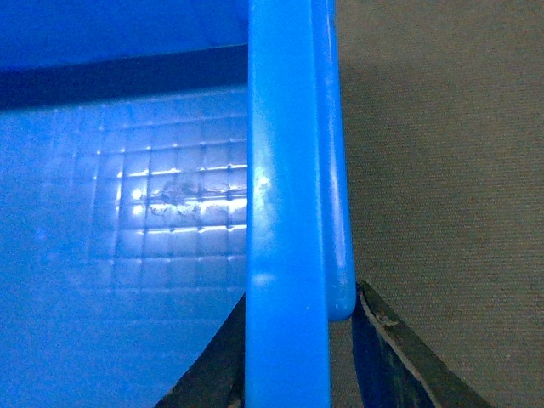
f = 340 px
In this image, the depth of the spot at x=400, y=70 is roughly 26.5 centimeters.
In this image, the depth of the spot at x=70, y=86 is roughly 26.9 centimeters.
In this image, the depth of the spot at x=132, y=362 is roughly 22.0 centimeters.
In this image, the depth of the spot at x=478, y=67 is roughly 25.6 centimeters.
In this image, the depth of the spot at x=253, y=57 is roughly 7.4 centimeters.
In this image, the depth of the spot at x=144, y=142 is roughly 25.5 centimeters.
